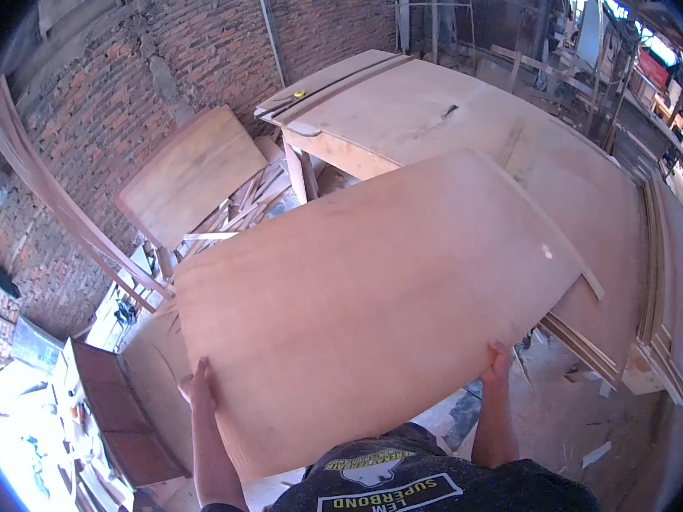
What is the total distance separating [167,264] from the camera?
6.125 feet

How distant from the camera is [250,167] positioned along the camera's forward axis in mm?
2111

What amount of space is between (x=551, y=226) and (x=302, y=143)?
1.307 m

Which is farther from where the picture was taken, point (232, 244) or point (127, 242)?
point (127, 242)

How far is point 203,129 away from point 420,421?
2600 millimetres

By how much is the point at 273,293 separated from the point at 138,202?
2070 mm

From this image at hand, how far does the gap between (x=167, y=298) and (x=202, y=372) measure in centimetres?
159.2

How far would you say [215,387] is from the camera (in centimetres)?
51.8

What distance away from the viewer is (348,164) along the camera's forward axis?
127.2 cm

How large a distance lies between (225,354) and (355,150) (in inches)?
39.10

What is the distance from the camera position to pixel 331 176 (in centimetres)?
207.0

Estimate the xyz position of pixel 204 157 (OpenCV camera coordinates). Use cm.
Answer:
(-117.6, -84.1, 191.8)

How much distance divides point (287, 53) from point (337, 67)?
970 mm

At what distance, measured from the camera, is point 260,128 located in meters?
2.355

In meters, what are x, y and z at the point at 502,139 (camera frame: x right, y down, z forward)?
(0.778, -0.572, 1.011)

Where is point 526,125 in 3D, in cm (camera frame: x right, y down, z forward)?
(103.6, -74.0, 107.3)

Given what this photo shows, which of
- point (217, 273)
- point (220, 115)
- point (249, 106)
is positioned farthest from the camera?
point (249, 106)

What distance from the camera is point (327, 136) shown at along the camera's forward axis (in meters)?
1.206

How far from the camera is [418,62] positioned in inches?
56.73

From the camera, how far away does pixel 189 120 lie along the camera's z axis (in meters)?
1.764

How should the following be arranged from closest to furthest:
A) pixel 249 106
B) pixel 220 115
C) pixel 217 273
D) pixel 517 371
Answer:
pixel 217 273 → pixel 517 371 → pixel 220 115 → pixel 249 106

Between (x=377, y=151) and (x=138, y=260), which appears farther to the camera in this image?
(x=138, y=260)

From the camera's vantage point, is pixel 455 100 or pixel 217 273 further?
pixel 455 100
